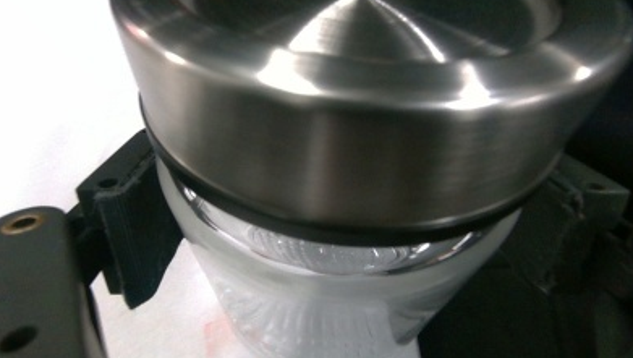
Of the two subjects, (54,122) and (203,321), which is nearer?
(203,321)

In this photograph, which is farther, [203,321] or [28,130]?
[28,130]

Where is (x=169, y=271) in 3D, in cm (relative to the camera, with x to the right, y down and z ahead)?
(-8.5, 5.3, 20.1)

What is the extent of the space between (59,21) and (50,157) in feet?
0.576

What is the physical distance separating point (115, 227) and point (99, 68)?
0.286 m

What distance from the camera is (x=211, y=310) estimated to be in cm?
19.2

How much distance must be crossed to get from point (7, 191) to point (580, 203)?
28.7 cm

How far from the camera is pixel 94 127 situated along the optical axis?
25.6 cm

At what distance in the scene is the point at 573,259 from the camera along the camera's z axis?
0.076m

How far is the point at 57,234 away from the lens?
0.063 m

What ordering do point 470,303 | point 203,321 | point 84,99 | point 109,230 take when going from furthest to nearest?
point 84,99 > point 470,303 > point 203,321 > point 109,230

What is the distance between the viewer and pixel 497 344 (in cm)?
19.9

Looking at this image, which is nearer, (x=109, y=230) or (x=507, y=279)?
(x=109, y=230)

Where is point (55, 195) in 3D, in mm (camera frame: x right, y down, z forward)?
(-167, 10, 219)

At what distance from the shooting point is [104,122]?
25.9 centimetres

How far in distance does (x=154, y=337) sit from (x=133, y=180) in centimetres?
14.2

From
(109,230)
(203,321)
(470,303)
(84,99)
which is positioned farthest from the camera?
(84,99)

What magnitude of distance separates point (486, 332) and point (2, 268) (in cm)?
22.1

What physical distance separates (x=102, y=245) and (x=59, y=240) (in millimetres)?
12

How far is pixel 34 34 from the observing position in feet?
1.012

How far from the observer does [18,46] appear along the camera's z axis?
29.7cm

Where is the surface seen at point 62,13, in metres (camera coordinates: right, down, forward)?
(-0.249, -0.162, 0.332)

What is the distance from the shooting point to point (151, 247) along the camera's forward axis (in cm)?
8.0
